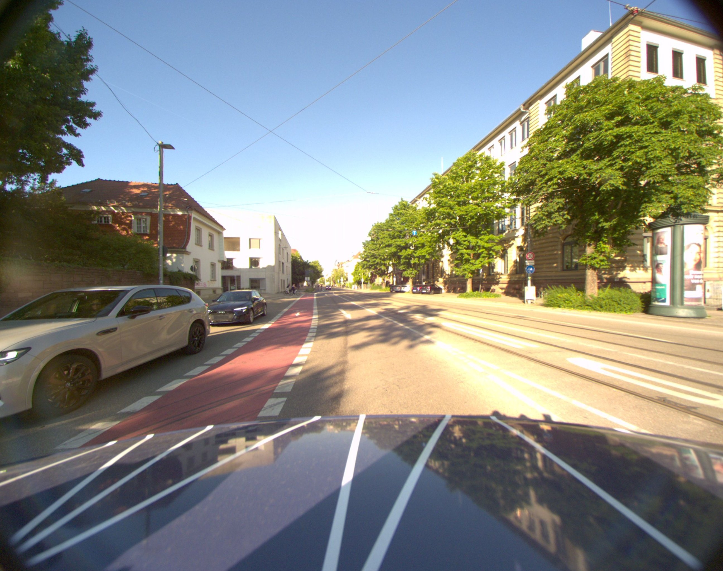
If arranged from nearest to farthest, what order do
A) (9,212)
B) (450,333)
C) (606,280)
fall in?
(450,333) < (9,212) < (606,280)

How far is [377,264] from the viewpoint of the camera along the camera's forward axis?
5499cm

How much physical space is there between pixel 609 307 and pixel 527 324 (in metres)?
7.24

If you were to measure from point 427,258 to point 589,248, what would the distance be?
27.3 m

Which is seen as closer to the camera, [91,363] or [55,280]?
[91,363]

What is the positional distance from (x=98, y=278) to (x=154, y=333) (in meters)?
10.9

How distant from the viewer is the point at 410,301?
22631mm

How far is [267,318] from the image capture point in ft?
42.9

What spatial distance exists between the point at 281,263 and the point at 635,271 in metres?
49.7

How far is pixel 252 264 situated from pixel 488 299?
1478 inches

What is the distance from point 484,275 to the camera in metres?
32.3

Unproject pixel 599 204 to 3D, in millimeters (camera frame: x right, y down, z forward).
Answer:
(12629, -4477, 13586)

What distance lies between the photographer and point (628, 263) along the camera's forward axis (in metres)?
17.3

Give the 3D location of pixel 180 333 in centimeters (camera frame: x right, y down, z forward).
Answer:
(-397, 98, 553)

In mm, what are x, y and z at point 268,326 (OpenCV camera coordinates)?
(-3936, 1606, 10562)

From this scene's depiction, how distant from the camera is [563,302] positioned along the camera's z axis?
49.8ft

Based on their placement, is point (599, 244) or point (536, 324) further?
point (599, 244)

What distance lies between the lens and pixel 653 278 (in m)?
11.7

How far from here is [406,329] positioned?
9130 mm

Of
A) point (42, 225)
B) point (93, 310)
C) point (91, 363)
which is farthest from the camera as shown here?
point (42, 225)

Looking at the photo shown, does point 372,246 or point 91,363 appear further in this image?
point 372,246

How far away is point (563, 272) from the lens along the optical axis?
71.0ft

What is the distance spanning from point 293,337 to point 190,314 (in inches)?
124
